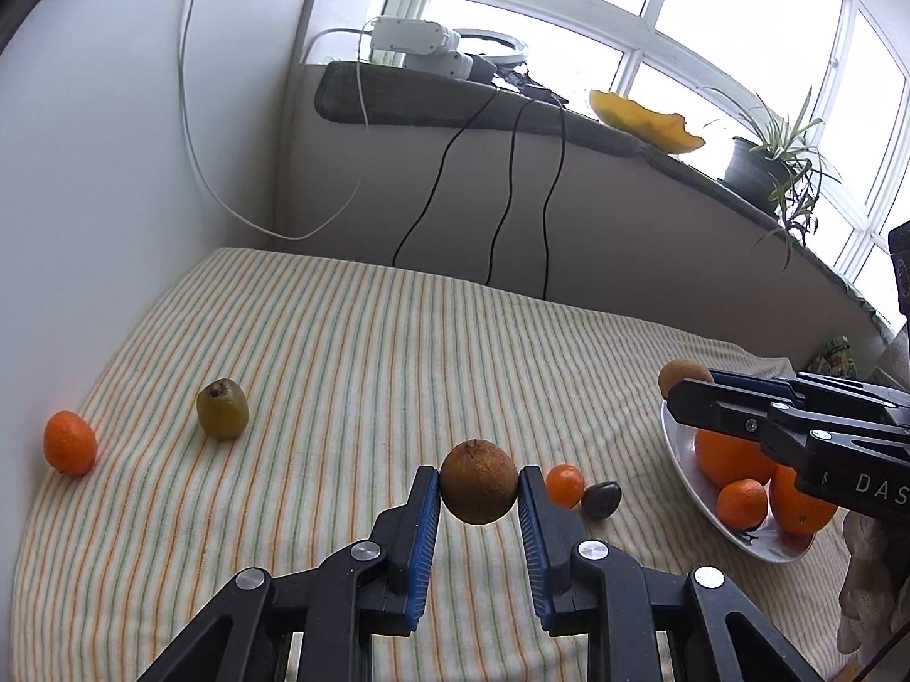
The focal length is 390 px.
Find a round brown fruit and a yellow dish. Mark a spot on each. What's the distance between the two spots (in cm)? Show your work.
Round brown fruit: pixel (478, 469), depth ≈ 11.2 cm
Yellow dish: pixel (649, 121), depth ≈ 40.9 cm
Offset in the image plane ≈ 44.9 cm
Depth offset = 40.9 − 11.2 = 29.7 cm
Distance = √(offset in the image plane² + depth offset²) = √(44.9² + 29.7²) = 53.8 cm
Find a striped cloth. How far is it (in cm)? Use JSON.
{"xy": [361, 350], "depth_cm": 26.6}
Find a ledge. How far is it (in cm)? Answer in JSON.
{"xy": [549, 118], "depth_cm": 40.0}
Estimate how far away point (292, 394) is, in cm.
22.2
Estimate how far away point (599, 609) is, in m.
0.064
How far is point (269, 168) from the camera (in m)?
0.394
